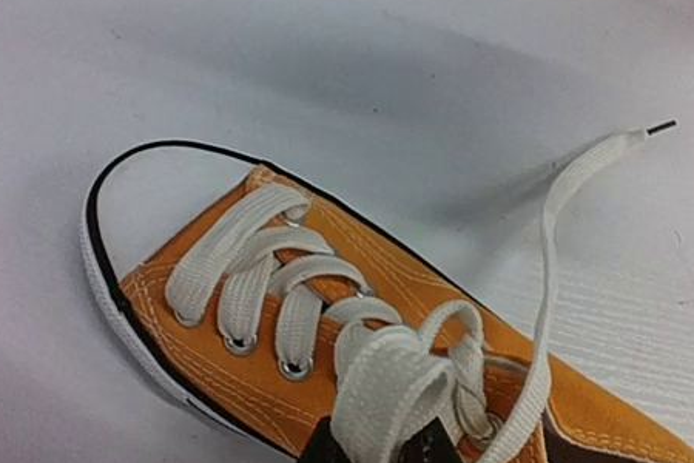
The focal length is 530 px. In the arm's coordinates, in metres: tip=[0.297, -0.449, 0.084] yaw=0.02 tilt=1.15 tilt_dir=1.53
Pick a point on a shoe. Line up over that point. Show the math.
Shoe: at (266, 304)
Where the gripper would land: (386, 431)
Offset right in the image ≈ -0.029 m
Offset up in the image ≈ 0.038 m
Image right, in the arm's axes = (cos(yaw), sin(yaw)) = (cos(0.02), sin(0.02)) = (1.000, 0.020)
Image up, in the arm's axes = (-sin(yaw), cos(yaw)) = (-0.020, 1.000)
Move = offset right * image right + offset up * image up = -0.029 * (1.000, 0.020) + 0.038 * (-0.020, 1.000) = (-0.030, 0.037) m
Target = tip + move = (0.297, -0.449) + (-0.030, 0.037) = (0.267, -0.412) m
Distance to move = sqrt((-0.030)^2 + 0.037^2) = 0.048 m
Lined up already (within 0.02 m)? 0.048 >= 0.02, so no
